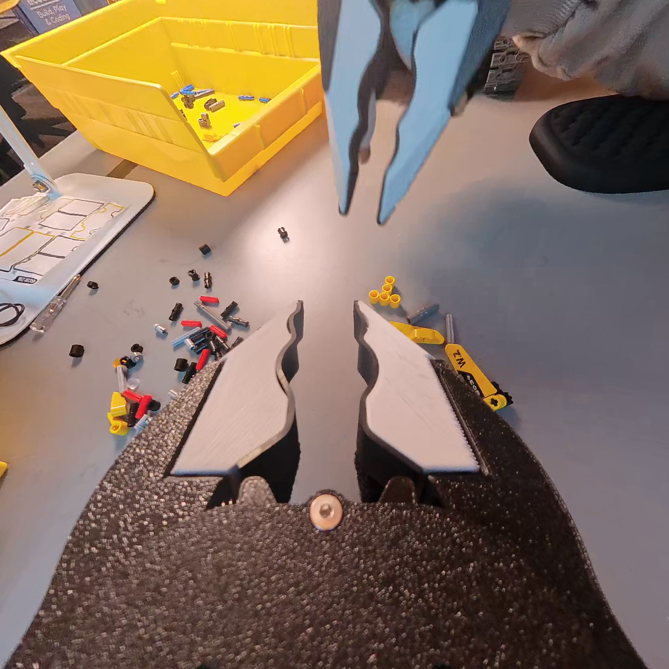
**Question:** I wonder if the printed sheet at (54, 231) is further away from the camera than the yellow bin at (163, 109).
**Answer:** yes

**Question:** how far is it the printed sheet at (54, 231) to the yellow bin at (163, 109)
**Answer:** around 7.0 inches

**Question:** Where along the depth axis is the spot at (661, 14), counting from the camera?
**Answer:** around 7.6 inches

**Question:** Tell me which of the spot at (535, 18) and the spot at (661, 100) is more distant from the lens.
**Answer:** the spot at (661, 100)

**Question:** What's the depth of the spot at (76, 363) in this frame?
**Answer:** around 8.8 inches

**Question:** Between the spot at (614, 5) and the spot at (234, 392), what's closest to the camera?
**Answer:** the spot at (234, 392)

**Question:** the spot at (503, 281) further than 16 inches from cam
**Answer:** no

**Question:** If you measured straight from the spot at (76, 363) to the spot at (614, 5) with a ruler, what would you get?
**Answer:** around 18.2 inches

